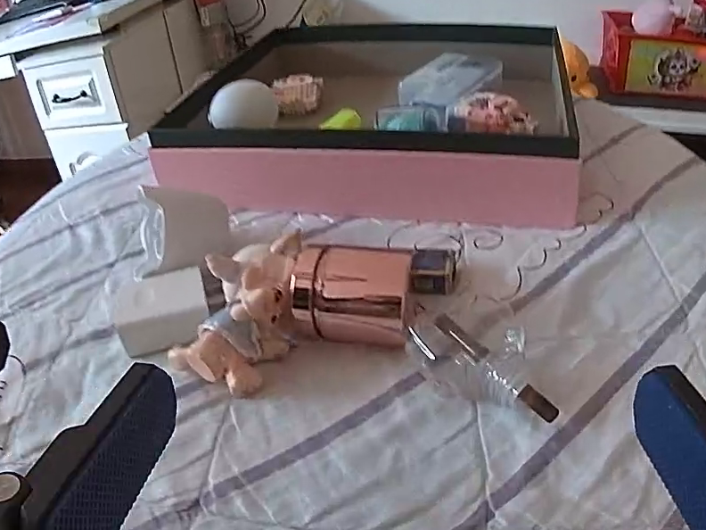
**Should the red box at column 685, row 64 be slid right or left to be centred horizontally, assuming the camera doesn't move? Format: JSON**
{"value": "left"}

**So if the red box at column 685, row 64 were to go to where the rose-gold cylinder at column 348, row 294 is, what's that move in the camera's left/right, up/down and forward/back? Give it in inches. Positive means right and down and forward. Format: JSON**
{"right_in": -28.3, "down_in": 15.8, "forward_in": -37.1}

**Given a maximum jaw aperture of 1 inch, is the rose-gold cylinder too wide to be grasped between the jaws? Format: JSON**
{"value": true}

